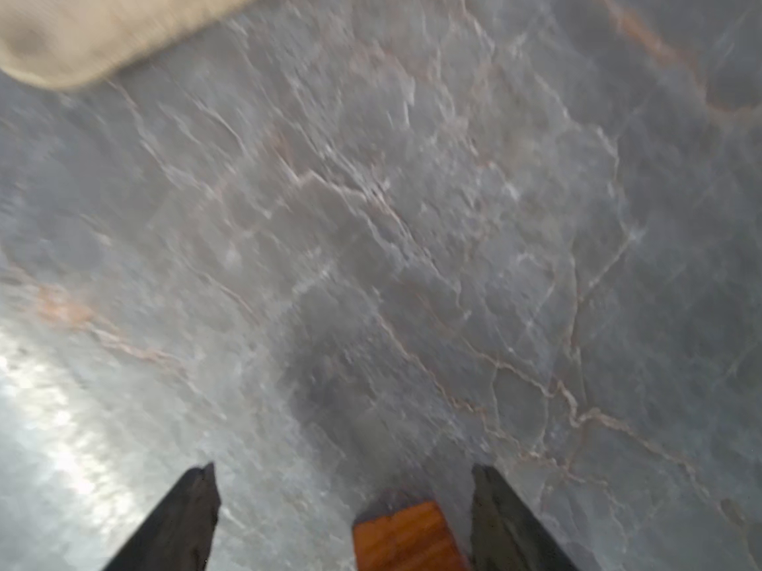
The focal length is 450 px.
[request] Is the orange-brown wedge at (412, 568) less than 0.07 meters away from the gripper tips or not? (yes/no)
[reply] Yes.
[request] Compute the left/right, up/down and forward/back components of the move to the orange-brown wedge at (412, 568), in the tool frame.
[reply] Right: 0.020 meters; down: 0.032 meters; forward: 0.006 meters.
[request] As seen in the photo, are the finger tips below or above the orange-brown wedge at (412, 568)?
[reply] Above.
